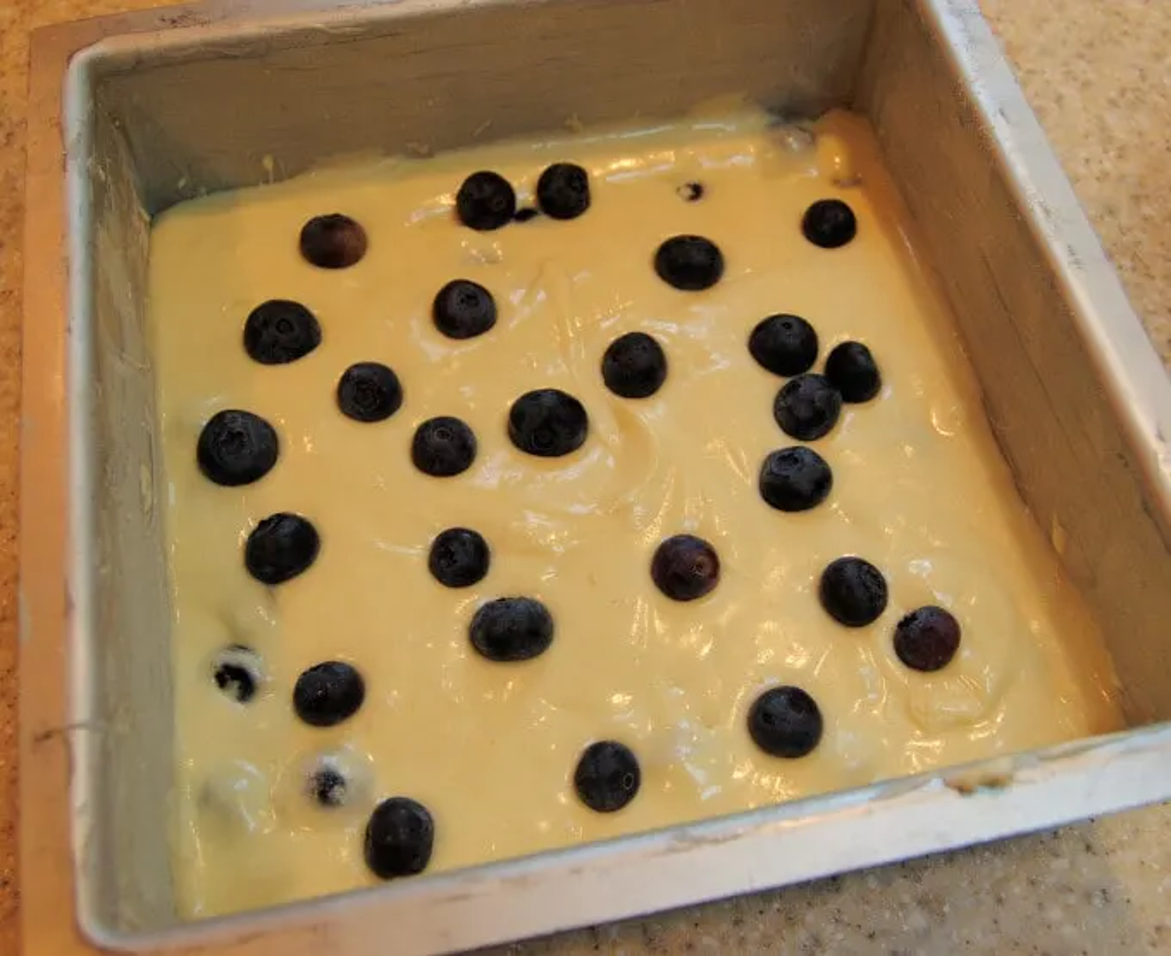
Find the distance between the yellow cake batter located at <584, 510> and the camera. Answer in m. 0.434 metres
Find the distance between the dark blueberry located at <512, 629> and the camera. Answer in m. 0.411 metres
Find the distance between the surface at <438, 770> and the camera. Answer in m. 0.404 metres
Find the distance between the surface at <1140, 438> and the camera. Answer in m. 0.391 metres
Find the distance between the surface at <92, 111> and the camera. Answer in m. 0.438 metres
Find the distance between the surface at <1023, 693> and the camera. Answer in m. 0.415 metres
